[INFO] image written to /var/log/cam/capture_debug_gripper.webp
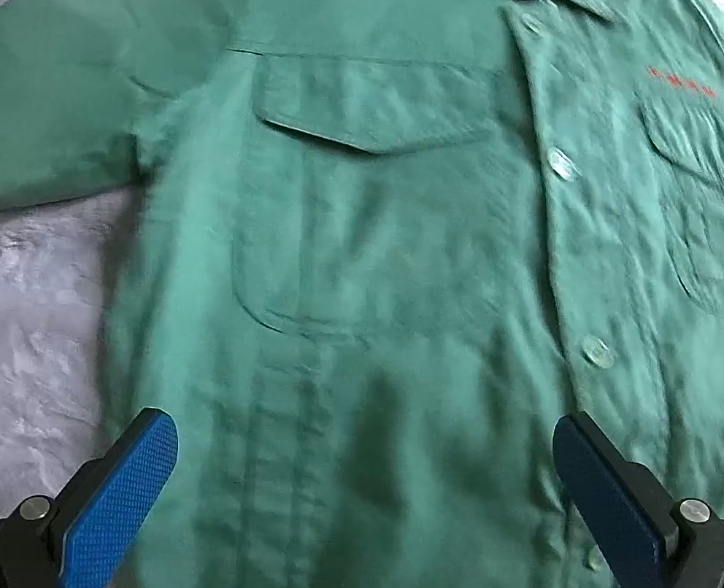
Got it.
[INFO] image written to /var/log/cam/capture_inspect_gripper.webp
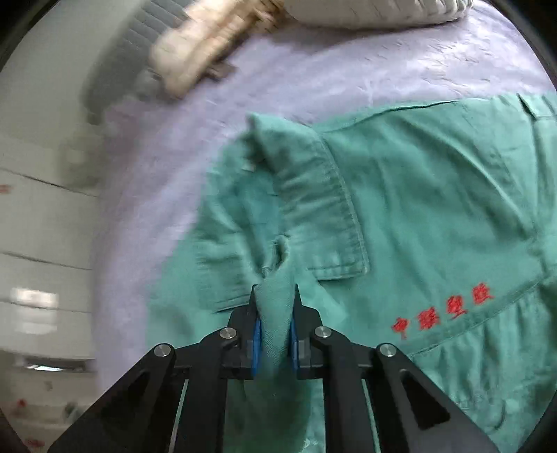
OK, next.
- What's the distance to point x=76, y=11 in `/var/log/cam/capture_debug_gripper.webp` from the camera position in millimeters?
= 235
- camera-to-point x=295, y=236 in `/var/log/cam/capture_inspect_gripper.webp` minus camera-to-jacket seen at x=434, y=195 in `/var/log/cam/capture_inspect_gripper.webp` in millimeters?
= 57
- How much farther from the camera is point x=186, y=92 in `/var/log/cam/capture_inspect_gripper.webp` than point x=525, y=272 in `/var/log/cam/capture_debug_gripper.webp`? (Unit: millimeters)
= 188
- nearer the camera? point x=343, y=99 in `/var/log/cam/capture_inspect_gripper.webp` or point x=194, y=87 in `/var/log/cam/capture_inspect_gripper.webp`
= point x=343, y=99 in `/var/log/cam/capture_inspect_gripper.webp`
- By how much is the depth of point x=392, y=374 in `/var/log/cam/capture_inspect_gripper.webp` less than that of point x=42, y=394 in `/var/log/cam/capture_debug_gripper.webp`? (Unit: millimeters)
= 143
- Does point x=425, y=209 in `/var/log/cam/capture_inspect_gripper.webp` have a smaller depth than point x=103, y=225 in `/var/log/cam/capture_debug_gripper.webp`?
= yep
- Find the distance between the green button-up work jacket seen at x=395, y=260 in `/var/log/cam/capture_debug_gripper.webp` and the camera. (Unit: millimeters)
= 221
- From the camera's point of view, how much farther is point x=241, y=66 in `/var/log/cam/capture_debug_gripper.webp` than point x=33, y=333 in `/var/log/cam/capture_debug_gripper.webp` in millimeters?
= 30
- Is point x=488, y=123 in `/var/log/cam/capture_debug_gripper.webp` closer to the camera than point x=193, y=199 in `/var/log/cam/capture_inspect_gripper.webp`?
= yep
